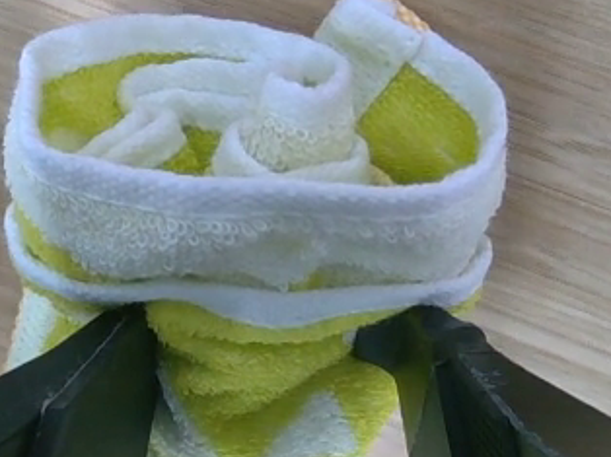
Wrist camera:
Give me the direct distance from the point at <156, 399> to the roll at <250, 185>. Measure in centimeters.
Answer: about 5.3cm
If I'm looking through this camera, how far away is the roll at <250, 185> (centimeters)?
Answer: about 10.8cm
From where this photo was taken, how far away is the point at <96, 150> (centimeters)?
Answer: about 11.8cm
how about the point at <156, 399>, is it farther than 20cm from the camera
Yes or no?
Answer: no
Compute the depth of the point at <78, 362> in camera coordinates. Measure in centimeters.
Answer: about 10.5cm
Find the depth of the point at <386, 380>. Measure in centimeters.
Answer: about 13.9cm
